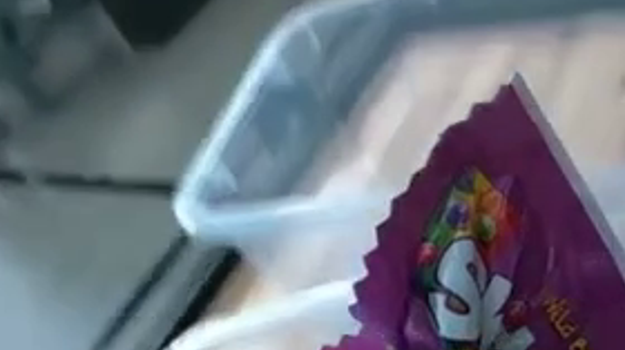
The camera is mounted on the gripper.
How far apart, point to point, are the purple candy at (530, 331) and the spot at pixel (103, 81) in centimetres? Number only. 371
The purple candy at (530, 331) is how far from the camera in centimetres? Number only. 10
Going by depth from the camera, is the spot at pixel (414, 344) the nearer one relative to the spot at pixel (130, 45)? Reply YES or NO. YES
